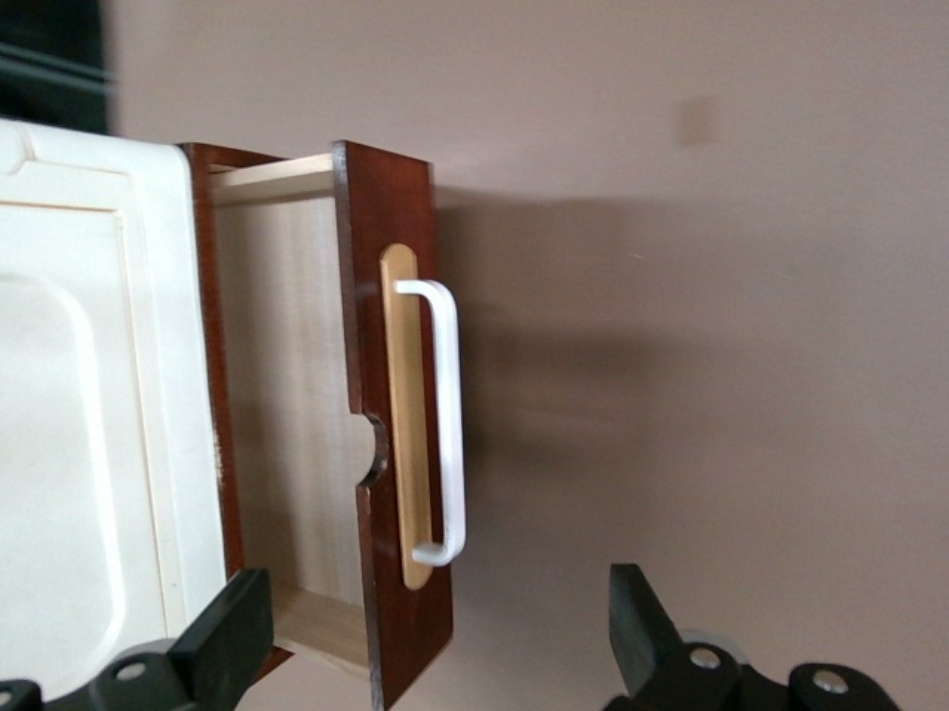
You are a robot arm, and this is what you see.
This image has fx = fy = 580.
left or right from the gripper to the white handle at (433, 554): left
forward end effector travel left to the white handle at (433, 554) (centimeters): 17.8
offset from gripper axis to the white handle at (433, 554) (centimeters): 1.5 left / 9.7 down
